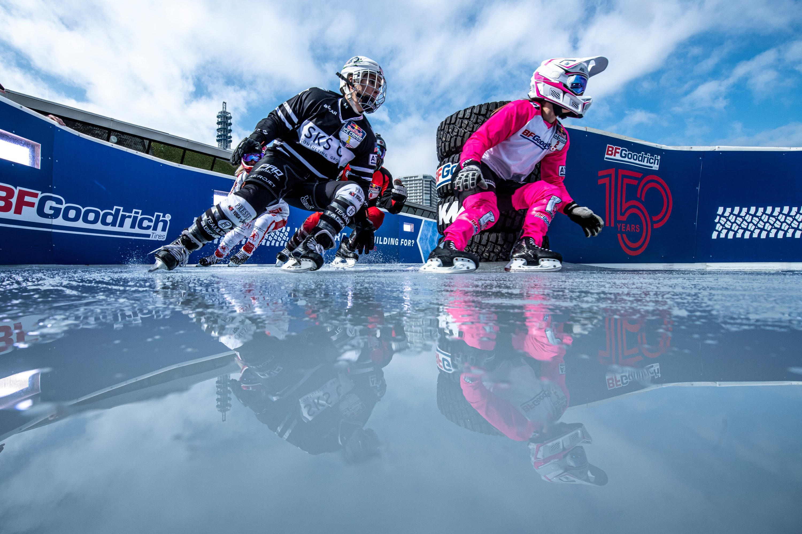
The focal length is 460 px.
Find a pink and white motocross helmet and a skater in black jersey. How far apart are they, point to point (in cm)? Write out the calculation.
Pink and white motocross helmet: at (566, 82), depth ≈ 213.6 cm
Skater in black jersey: at (301, 167), depth ≈ 220.4 cm
Difference in the image plane ≈ 130.7 cm
Depth difference = 220.4 - 213.6 = 6.8 cm
Distance = √(difference in the image plane² + depth difference²) = √(130.7² + 6.8²) = 130.9 cm
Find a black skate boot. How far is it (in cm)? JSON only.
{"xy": [450, 260], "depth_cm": 189.5}
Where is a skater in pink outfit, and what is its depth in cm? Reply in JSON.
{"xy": [514, 164], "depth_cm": 231.3}
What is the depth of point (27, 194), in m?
2.259
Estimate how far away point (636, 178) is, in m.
3.252
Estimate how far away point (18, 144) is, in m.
2.198
